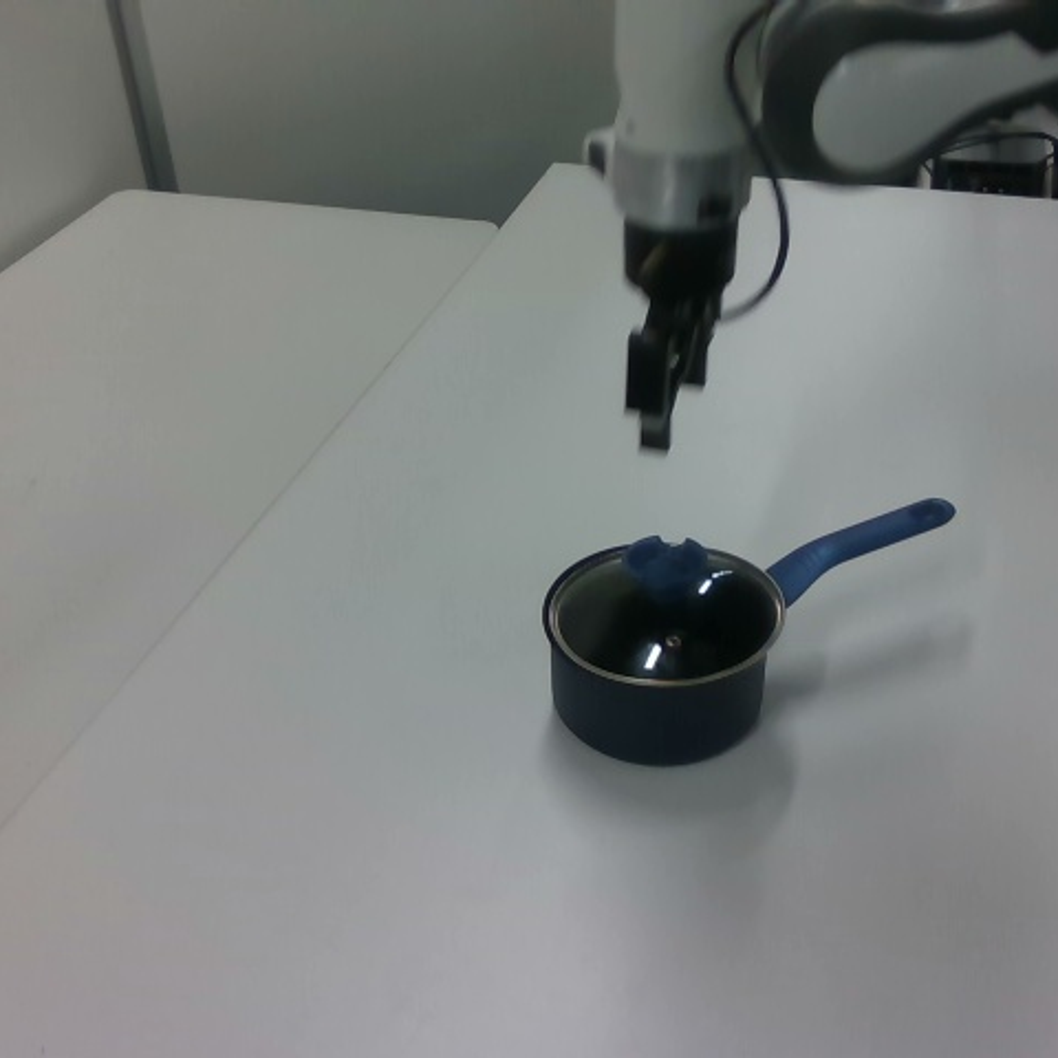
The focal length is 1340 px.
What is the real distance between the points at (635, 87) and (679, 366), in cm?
18.9
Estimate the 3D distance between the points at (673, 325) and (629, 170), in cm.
10.7
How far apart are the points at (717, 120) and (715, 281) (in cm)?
11.0
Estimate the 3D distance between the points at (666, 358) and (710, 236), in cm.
8.0
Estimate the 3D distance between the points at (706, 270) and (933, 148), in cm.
17.6
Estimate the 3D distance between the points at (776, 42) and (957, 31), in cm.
9.9
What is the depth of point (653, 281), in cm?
86.9
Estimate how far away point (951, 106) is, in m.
0.70
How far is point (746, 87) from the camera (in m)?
0.80
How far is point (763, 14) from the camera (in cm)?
77.3
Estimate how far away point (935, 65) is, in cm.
68.6
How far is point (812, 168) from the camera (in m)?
0.73
